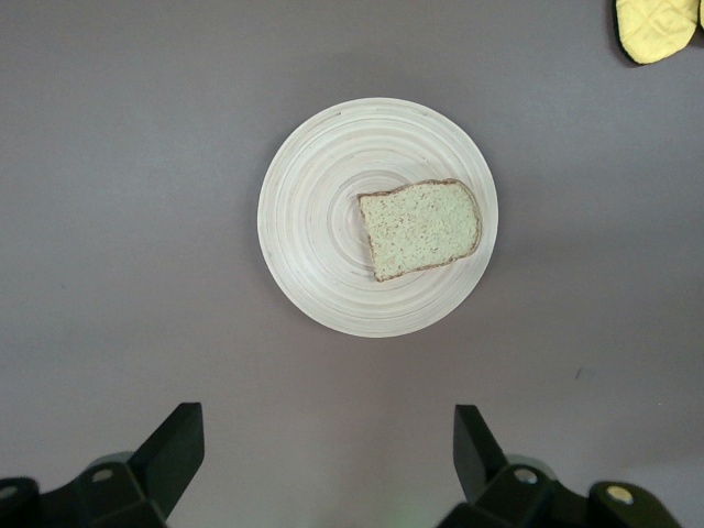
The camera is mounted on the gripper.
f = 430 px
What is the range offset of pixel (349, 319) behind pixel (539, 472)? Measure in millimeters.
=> The depth offset of pixel (349, 319) relative to pixel (539, 472) is 468 millimetres.
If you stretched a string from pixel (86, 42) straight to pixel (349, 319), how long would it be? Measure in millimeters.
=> Pixel (86, 42) and pixel (349, 319) sit about 478 millimetres from each other.
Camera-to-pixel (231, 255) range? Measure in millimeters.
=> Along the camera's viewing axis, pixel (231, 255) is 585 millimetres out.
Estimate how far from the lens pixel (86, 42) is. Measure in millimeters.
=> The estimated depth of pixel (86, 42) from the camera is 521 millimetres.
